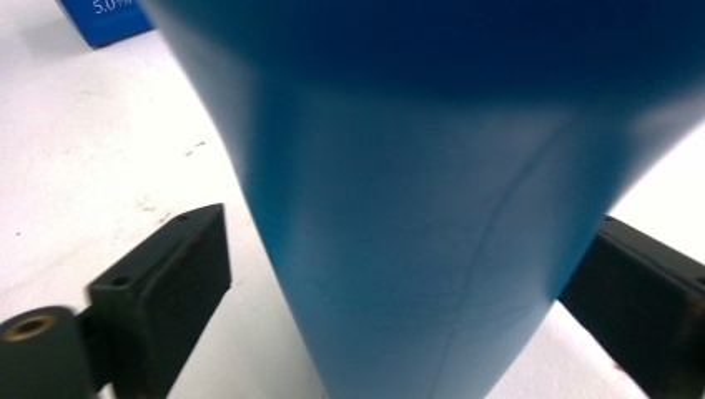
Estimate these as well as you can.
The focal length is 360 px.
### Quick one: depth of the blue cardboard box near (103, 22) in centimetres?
Roughly 31.6 centimeters.

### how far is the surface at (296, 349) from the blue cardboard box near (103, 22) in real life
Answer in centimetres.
Roughly 33.5 centimeters.

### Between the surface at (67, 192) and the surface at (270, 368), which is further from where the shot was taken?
The surface at (67, 192).

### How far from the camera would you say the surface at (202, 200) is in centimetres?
Roughly 20.9 centimeters.

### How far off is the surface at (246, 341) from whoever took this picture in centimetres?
Roughly 15.8 centimeters.

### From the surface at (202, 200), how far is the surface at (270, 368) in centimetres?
Roughly 10.5 centimeters.

